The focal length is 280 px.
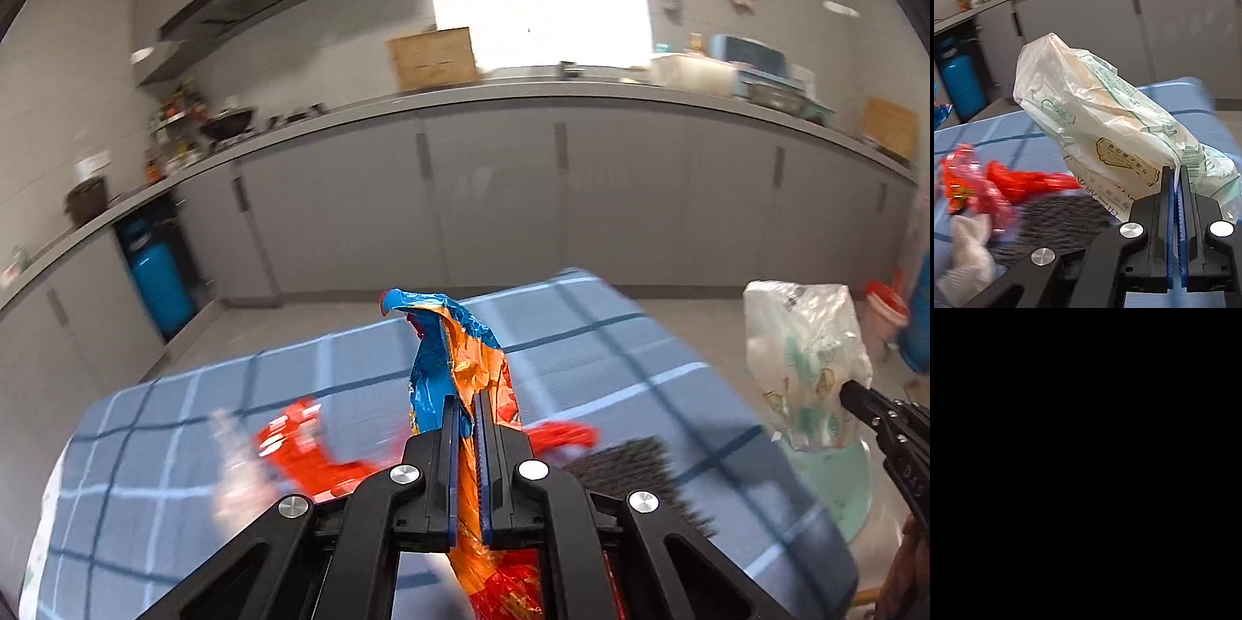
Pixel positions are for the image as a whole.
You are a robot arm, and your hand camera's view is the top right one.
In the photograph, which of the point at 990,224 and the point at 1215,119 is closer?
the point at 990,224

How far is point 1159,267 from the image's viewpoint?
72 mm

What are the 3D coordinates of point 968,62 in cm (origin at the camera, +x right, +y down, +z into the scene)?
(-92.1, -61.1, 188.1)

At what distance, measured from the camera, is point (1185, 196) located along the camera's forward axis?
0.10 m

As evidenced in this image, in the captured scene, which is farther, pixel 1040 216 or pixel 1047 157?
pixel 1047 157

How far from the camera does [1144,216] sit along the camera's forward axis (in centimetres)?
9.4

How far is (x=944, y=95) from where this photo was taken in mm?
1690

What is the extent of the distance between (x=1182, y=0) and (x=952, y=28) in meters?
1.65

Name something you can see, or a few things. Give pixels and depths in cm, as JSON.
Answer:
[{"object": "white plastic bag", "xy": [1118, 134], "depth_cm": 12.8}]

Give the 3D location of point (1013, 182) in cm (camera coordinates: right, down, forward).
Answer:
(-8.8, 3.5, 32.5)

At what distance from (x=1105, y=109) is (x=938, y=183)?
0.43 m

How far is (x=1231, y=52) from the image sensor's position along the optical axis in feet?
3.17

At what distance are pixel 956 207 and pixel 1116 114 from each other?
323 mm

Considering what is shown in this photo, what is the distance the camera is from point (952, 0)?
6.521 feet

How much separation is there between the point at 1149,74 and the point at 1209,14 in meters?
0.42

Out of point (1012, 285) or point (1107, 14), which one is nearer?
point (1012, 285)

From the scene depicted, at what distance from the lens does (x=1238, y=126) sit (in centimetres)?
106.7

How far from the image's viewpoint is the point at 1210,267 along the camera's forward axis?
0.224 ft
